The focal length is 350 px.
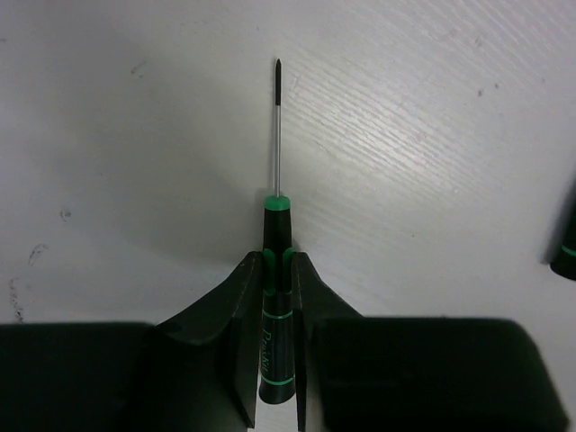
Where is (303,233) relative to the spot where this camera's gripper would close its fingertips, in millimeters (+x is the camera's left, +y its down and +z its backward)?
(-12, -11, -1)

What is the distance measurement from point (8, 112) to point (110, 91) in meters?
0.035

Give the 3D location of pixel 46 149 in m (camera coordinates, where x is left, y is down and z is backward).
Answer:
(0.087, -0.025, -0.124)

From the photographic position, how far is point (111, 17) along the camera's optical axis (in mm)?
111

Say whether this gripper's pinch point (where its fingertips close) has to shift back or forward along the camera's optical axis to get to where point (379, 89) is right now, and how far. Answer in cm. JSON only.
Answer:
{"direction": "back", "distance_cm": 1.9}

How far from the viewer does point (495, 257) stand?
16.8 cm

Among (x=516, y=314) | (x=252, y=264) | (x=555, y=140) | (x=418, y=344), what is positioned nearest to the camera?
(x=418, y=344)

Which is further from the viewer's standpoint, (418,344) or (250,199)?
(250,199)

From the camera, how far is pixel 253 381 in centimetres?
10.7

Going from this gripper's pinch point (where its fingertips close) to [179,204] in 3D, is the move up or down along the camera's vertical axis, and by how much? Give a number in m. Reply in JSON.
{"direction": "up", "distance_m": 0.023}

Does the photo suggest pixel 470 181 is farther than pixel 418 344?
Yes

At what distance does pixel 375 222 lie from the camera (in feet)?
0.500

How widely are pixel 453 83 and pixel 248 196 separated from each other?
3.54 inches

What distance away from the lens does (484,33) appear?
0.418 feet

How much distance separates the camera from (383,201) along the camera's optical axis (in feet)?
0.488

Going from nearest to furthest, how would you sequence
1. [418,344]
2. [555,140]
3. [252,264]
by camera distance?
[418,344] < [252,264] < [555,140]

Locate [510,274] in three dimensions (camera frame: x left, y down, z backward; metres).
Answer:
(-0.110, 0.027, -0.173)

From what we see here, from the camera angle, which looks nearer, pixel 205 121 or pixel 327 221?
pixel 205 121

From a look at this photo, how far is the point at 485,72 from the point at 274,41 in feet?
0.267

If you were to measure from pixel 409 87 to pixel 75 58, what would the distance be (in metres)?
0.117

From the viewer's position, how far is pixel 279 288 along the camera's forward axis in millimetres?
145

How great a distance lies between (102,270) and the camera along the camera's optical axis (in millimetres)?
145

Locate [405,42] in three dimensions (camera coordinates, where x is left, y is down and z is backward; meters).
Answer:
(-0.041, -0.064, -0.125)

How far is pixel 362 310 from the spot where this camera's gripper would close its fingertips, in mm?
53

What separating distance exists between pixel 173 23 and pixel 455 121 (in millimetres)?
110

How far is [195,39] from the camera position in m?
0.117

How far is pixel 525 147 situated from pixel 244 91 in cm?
11.9
